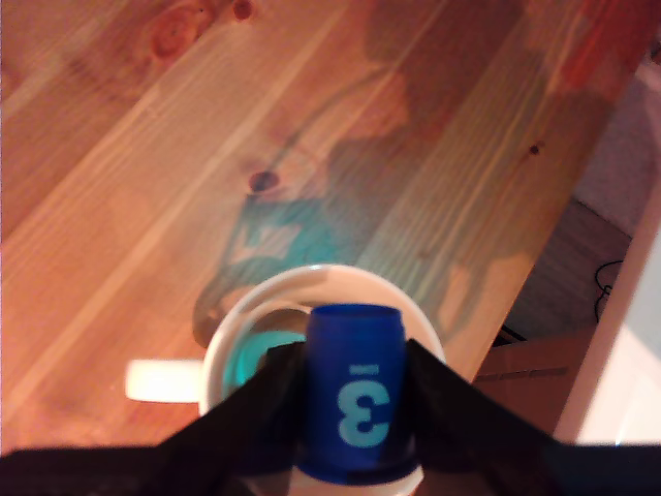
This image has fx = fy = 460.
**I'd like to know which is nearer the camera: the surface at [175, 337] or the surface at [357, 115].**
the surface at [175, 337]

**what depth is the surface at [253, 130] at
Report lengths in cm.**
roughly 25.1 centimeters

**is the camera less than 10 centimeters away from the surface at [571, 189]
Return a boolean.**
false

